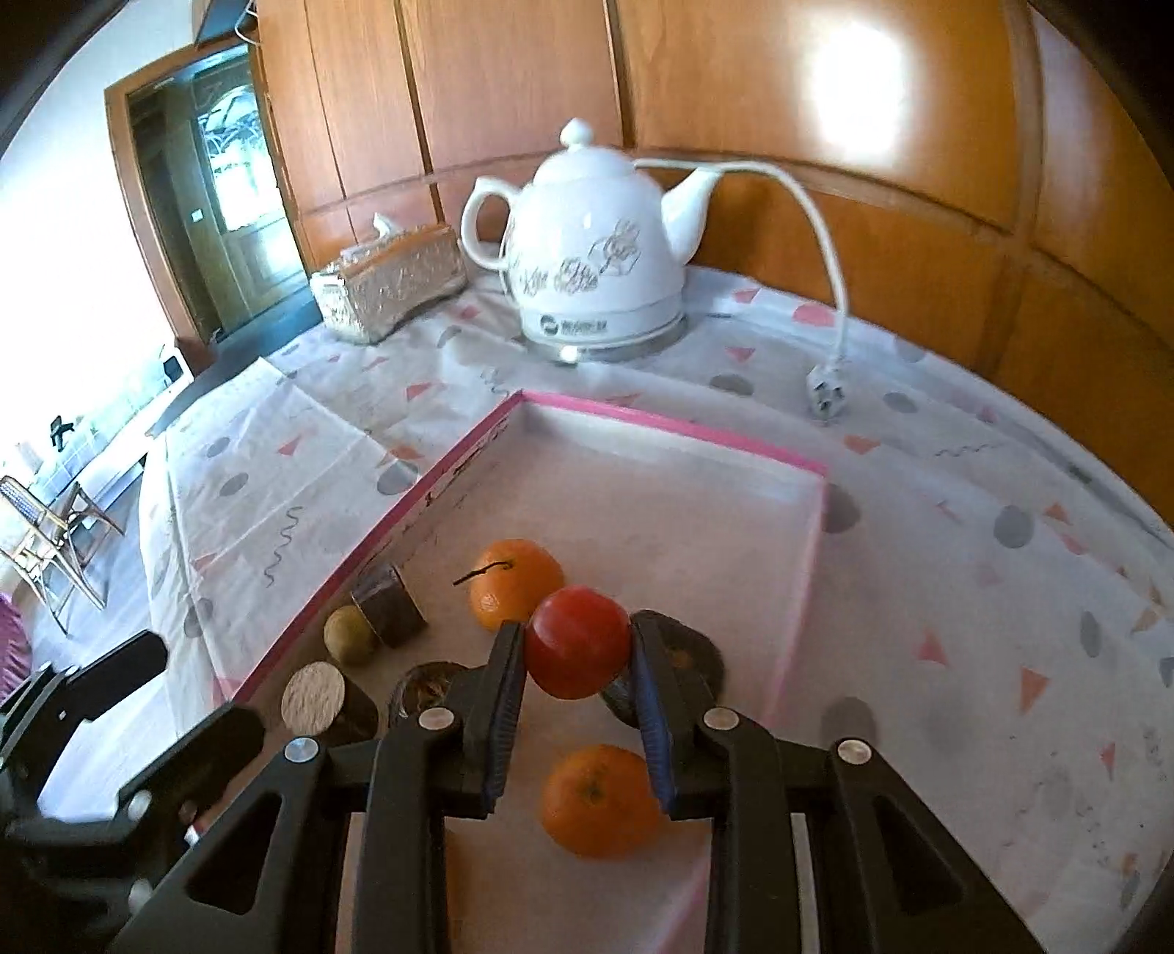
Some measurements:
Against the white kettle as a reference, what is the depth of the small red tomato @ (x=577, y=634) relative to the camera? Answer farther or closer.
closer
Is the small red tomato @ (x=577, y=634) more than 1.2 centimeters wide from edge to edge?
yes
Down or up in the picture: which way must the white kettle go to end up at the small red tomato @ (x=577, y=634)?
down
